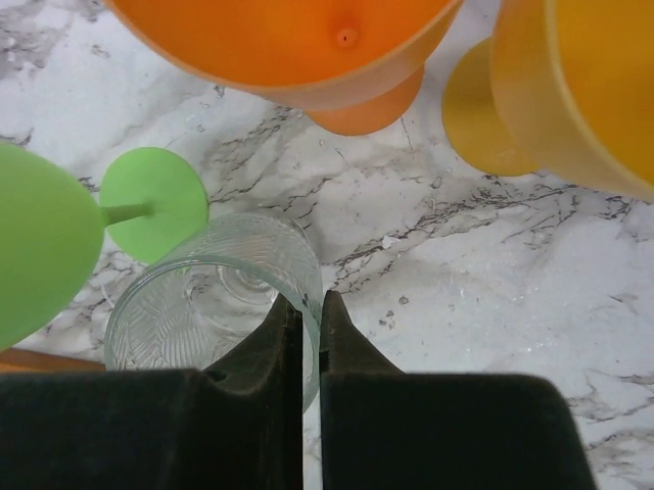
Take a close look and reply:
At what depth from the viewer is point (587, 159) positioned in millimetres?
75

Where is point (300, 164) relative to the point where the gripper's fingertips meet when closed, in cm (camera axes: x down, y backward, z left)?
(-6.9, -8.8, 1.1)

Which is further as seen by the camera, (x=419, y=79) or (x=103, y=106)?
(x=103, y=106)

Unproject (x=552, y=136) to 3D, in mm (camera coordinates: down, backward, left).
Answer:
(-23, -82, -46)

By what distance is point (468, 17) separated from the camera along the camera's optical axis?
0.209 meters

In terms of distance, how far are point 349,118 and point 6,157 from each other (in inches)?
6.12

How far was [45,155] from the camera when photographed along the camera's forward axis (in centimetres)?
25.9

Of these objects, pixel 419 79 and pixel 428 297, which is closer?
pixel 419 79

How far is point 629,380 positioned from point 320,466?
0.201 metres

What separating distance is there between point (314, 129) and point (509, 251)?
133 mm

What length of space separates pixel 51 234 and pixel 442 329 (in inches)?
8.02

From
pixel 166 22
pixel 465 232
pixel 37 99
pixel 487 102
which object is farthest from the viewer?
pixel 37 99

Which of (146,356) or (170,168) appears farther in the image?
(170,168)

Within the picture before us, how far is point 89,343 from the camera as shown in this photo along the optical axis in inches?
11.12

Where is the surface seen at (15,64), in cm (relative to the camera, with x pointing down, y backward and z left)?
(-11.6, -25.0, 19.9)

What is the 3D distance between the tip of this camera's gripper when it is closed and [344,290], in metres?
0.100

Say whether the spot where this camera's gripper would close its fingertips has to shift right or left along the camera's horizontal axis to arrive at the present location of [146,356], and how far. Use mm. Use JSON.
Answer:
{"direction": "left", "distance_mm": 59}

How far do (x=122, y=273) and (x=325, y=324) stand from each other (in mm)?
213

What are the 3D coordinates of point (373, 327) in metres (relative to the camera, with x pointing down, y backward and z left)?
(0.049, -0.250, -0.027)

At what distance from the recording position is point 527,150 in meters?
0.109

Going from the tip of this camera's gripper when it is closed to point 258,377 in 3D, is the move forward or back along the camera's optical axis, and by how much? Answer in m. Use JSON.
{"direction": "back", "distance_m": 0.077}

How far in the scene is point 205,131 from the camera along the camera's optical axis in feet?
0.792

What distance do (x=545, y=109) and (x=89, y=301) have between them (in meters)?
0.296

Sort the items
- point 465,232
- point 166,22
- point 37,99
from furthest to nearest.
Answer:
point 37,99, point 465,232, point 166,22

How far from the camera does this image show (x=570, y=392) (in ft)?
0.786

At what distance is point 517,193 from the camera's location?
223mm

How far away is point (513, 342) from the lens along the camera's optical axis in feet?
0.783
